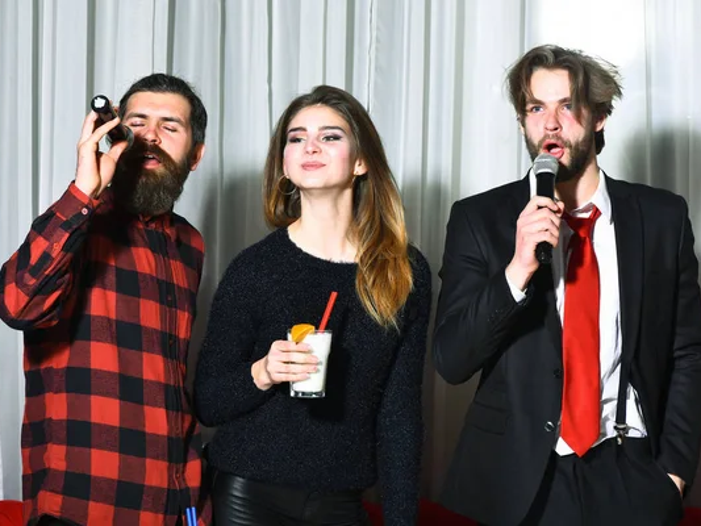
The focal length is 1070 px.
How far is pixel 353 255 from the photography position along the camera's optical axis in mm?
2295

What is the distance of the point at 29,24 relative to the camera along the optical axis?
10.3 ft

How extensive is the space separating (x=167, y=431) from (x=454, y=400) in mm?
1450

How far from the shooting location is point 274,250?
2.27 m

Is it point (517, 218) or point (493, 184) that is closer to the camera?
point (517, 218)

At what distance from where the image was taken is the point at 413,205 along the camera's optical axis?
11.1 feet

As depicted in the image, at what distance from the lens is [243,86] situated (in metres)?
3.28

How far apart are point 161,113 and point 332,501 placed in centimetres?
89

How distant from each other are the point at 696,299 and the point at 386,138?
1.39m

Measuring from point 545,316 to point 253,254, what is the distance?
0.63 m

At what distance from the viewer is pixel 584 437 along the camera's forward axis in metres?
2.00

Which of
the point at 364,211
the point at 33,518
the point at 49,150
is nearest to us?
the point at 33,518

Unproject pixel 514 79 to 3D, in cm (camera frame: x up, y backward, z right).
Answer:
(39, -226, 35)

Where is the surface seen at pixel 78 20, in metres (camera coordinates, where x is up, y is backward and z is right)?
(0.71, -3.13, -0.80)

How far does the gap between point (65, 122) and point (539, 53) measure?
150 centimetres

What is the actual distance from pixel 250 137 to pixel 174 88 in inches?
36.3

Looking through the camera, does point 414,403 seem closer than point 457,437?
Yes

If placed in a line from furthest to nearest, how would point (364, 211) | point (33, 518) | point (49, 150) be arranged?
point (49, 150)
point (364, 211)
point (33, 518)

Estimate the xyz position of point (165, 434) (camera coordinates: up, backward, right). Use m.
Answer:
(-0.33, -2.08, -0.36)

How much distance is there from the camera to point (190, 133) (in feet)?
7.72

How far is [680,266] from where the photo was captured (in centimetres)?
220

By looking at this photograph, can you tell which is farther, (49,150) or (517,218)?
(49,150)

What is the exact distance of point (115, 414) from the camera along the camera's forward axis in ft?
6.69
